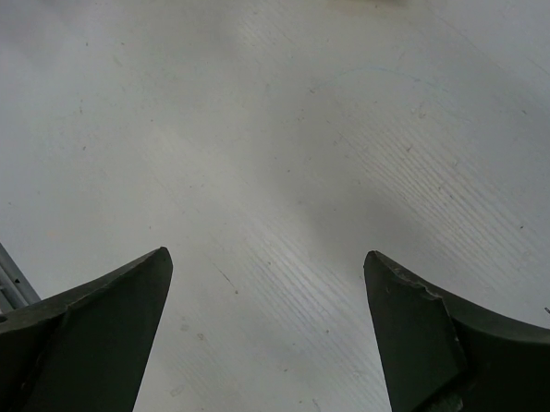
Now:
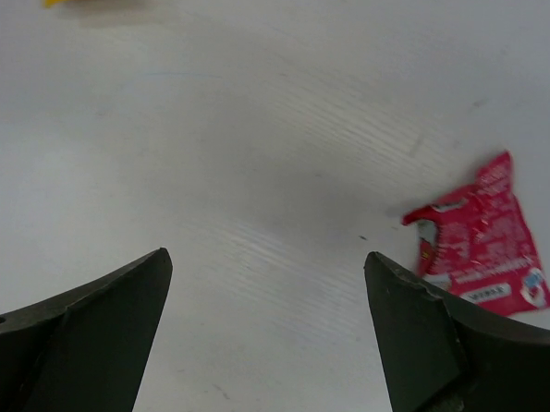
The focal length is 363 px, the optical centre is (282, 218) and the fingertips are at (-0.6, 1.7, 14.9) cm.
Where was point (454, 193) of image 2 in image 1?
out of view
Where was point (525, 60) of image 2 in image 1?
out of view
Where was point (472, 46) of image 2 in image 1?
out of view
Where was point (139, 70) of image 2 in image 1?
[368, 63]
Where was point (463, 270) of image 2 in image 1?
out of view
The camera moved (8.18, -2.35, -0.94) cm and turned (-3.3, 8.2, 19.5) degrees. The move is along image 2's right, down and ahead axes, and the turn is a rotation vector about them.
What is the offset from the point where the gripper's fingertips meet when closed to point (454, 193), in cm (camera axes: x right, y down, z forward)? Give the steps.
In image 1: out of view, so can't triangulate
Depth by eye ≈ 22.1 cm
Right of the camera ≈ 10.6 cm
Down from the camera ≈ -1.6 cm
Offset = (right, down, depth) − fingertips = (10.6, -1.6, 22.1) − (-0.6, 1.7, 14.9) = (11.2, -3.3, 7.2) cm
Would closing now pinch that exact spot? no
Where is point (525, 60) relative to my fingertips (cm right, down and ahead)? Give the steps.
In image 1: out of view, so can't triangulate
Depth by eye ≈ 21.3 cm
Right of the camera ≈ 14.5 cm
Down from the camera ≈ -9.4 cm
Offset = (right, down, depth) − fingertips = (14.5, -9.4, 21.3) − (-0.6, 1.7, 14.9) = (15.1, -11.1, 6.4) cm
Would closing now pinch that exact spot? no
